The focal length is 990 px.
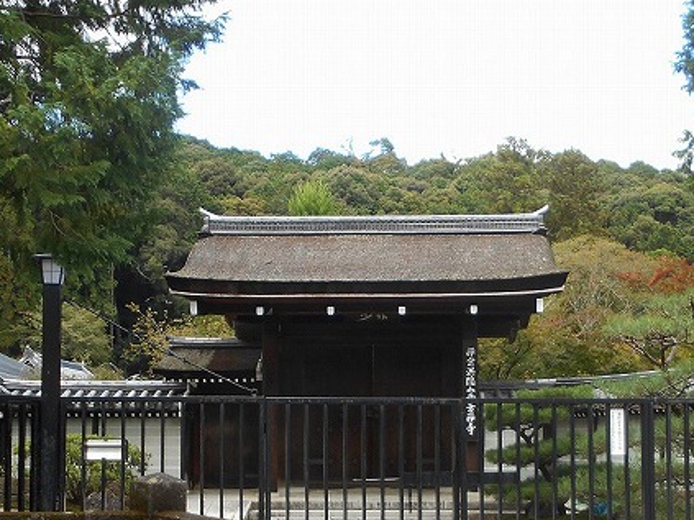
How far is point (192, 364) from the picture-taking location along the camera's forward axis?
20.2 metres

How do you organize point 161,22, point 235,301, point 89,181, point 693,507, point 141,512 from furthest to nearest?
point 235,301, point 693,507, point 161,22, point 89,181, point 141,512

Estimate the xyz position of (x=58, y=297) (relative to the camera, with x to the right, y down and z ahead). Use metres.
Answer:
(-1.94, 0.26, 6.77)

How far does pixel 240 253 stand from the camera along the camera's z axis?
17204 mm

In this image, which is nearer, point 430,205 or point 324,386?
point 324,386

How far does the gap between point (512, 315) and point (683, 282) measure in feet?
25.0

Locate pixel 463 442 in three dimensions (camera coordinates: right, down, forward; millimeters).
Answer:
(826, 1292, 6920)

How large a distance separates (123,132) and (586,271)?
18.3 meters

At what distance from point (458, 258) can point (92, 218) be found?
33.0 feet

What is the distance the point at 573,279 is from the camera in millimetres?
23848

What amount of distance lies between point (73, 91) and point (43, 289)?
52.7 inches

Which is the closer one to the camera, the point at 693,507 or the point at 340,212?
the point at 693,507

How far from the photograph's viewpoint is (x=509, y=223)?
58.1 ft

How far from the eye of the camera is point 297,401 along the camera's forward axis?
7.30m

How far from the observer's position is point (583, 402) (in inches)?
286

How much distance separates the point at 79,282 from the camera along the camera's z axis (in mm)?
7823

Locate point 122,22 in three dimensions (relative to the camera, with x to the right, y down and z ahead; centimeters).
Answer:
(-186, -197, 849)

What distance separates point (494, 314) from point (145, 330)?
65.1 ft

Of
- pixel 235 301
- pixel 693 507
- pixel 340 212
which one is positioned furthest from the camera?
pixel 340 212

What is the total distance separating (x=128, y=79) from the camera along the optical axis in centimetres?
691

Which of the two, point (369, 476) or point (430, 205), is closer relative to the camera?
point (369, 476)

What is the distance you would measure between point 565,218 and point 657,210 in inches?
272

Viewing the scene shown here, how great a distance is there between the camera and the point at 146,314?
112 ft
